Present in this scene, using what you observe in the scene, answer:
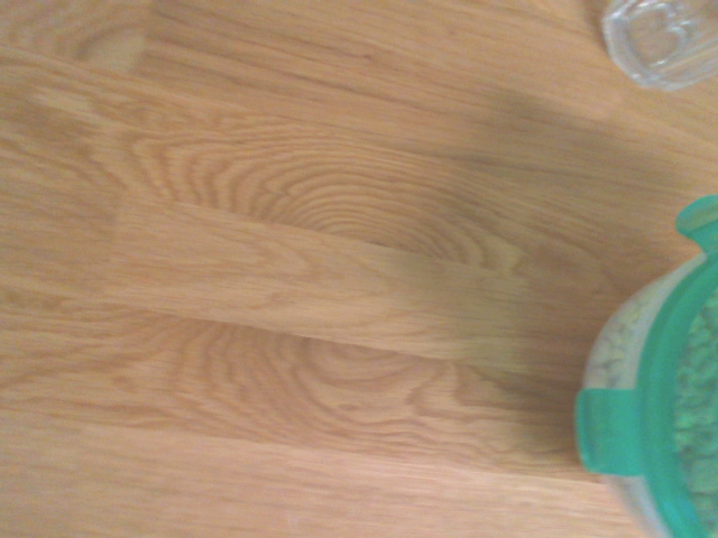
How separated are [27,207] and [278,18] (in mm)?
137

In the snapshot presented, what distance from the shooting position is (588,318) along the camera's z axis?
34.1 centimetres

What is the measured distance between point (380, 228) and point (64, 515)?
0.181 m

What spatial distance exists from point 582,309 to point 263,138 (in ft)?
0.582

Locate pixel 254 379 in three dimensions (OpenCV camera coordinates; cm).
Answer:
(-4.7, 5.1, 30.0)

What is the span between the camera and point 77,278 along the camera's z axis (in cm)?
28.6

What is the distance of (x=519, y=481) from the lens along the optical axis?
1.069ft

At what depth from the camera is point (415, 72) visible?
0.328m

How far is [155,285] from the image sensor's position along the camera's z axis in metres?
0.293

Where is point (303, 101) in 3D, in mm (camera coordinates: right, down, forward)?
(-26, -74, 314)

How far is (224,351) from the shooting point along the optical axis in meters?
0.298

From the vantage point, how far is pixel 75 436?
0.282 m

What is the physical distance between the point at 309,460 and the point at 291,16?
202mm

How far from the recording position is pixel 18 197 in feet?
0.923

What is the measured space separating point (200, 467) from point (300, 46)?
193 millimetres

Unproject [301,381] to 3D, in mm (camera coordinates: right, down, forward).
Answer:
(-27, 53, 304)

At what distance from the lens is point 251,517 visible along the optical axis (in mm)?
296

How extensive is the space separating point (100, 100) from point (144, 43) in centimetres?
3.2
